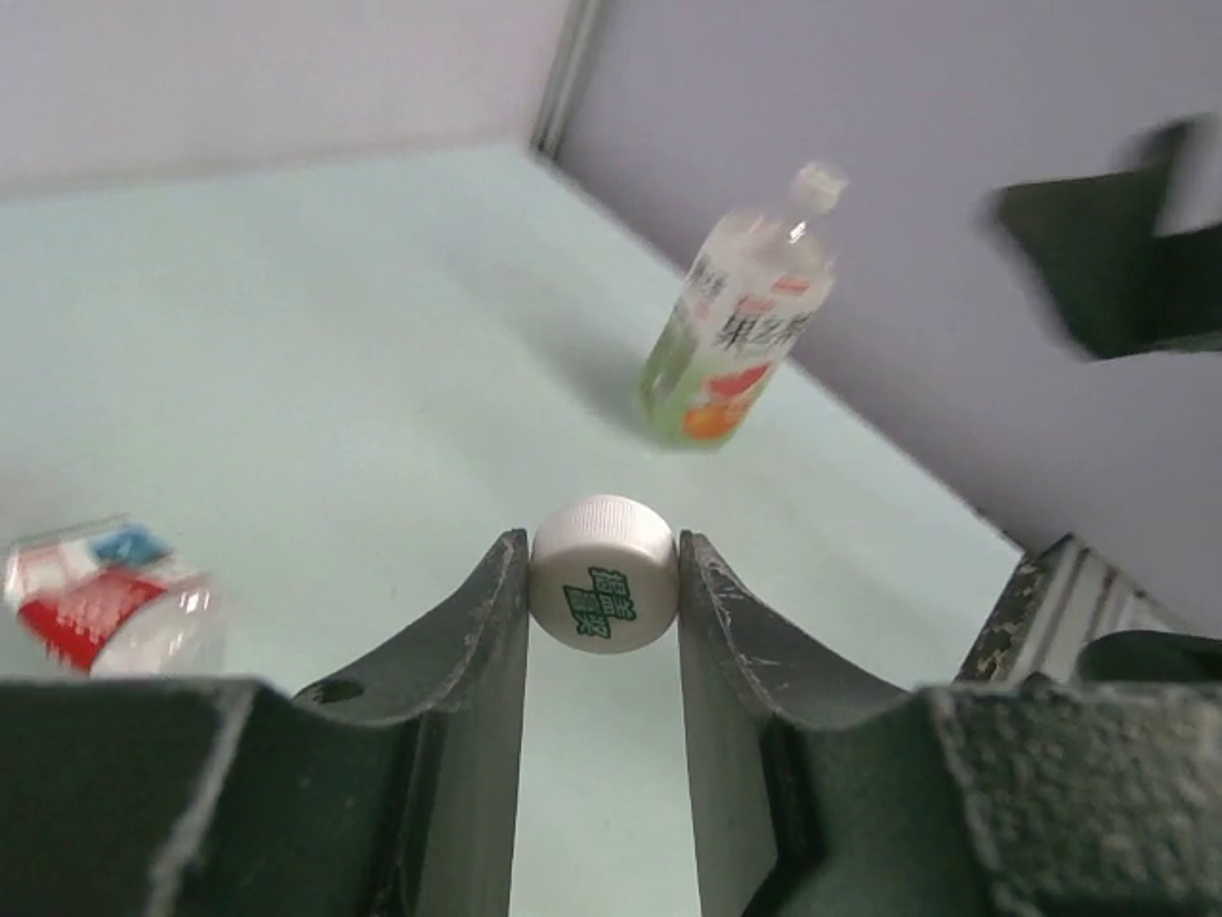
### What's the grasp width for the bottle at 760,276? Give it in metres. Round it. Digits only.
0.09

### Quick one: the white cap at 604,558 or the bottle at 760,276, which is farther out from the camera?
bottle

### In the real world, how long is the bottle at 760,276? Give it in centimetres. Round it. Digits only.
22

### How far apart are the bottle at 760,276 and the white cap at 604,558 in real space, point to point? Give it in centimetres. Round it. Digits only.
39

